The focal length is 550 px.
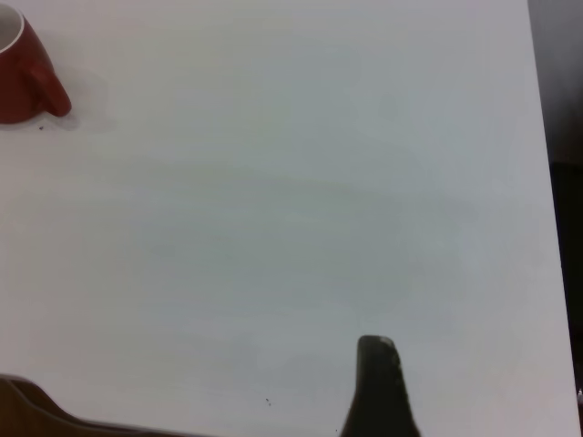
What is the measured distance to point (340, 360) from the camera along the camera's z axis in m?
0.465

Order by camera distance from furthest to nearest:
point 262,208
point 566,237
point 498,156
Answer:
point 566,237 → point 498,156 → point 262,208

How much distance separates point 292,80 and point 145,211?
0.218 m

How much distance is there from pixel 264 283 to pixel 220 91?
0.742 feet

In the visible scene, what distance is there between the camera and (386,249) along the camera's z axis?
51.5 centimetres

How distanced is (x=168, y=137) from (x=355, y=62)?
22.6cm

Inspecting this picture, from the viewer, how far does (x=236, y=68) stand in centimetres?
61.2

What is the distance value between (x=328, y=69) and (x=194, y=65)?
0.148 metres

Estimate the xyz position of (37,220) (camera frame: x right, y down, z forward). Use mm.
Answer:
(-229, -2, 516)

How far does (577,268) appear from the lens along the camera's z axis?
723 millimetres

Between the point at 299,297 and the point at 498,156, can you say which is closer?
the point at 299,297

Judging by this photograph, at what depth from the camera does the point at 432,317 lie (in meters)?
0.486

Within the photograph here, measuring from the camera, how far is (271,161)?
55.7 cm

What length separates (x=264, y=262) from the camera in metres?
0.504

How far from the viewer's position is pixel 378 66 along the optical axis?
0.621 metres

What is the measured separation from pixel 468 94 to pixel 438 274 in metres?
0.221

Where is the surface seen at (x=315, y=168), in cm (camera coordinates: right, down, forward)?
(2.9, -5.5, 55.4)

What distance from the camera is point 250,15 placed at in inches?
25.67

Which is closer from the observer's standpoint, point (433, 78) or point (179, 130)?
point (179, 130)

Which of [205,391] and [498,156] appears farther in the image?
[498,156]

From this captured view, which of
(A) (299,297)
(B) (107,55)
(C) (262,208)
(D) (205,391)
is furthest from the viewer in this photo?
(B) (107,55)

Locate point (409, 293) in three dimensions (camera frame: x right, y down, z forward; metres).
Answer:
(0.110, 0.063, 0.495)

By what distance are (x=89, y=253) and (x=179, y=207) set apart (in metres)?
0.091
